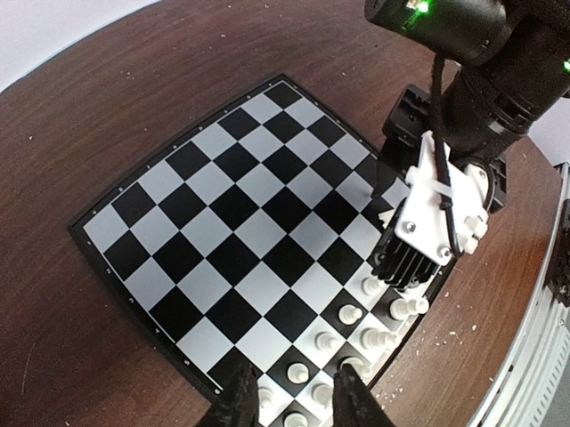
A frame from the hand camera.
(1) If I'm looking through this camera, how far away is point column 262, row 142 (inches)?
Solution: 10.9 in
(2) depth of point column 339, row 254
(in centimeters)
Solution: 25.3 cm
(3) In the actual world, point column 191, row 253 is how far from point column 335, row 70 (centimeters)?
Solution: 29.3 cm
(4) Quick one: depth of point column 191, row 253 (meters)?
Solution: 0.230 m
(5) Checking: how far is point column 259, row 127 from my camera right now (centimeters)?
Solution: 28.3 cm
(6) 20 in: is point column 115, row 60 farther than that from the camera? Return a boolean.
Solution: False
